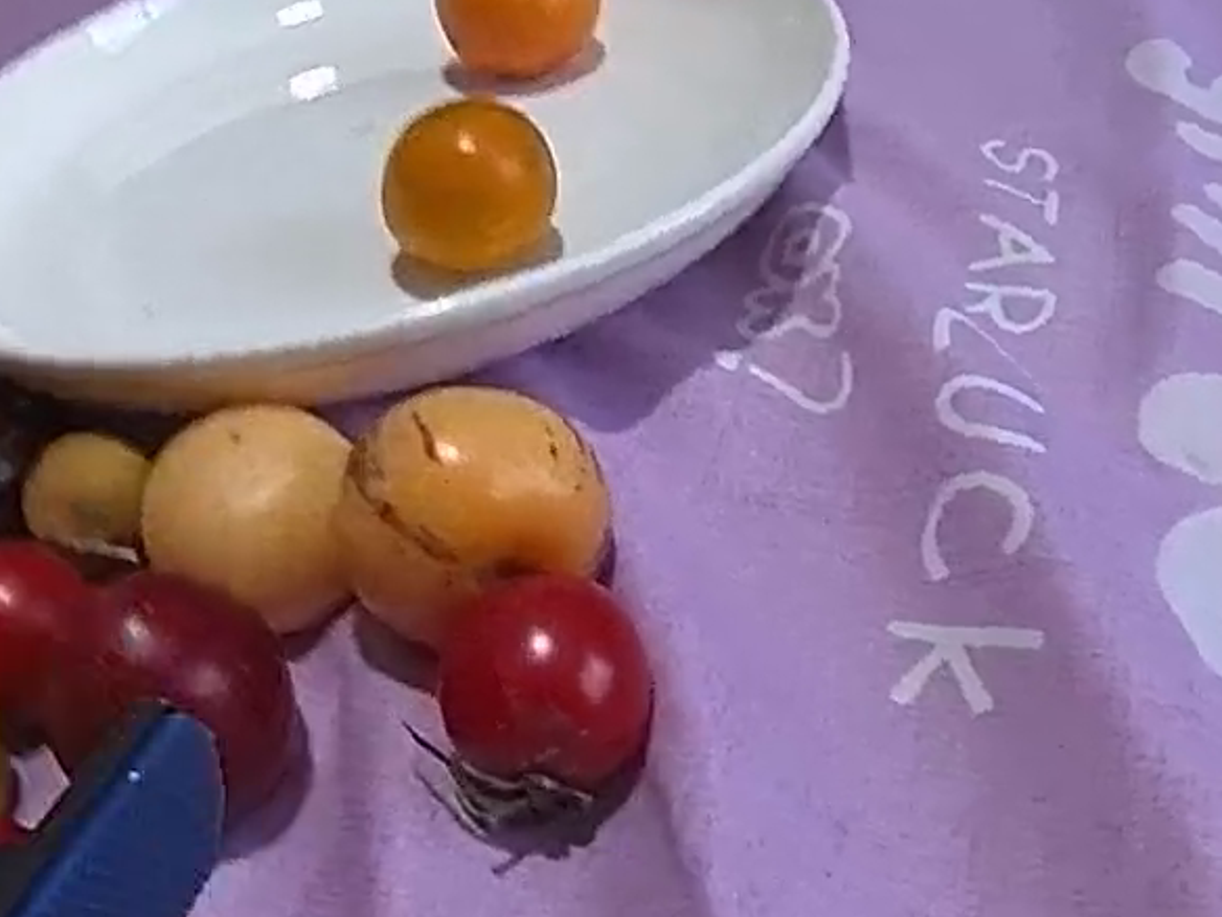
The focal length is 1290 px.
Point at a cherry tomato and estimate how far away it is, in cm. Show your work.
Location: (467, 191)
Endpoints: (381, 187), (555, 187)
Span in the image = 555 − 381 = 174 px
Real span ≈ 3.8 cm
Distance from the camera = focal length × real span / span in the image = 1290 × 3.8 / 174 = 28.2 cm
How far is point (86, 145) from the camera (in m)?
0.352
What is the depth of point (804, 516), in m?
0.230
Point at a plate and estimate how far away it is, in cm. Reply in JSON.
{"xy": [141, 218], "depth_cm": 32.4}
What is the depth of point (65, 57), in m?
0.360
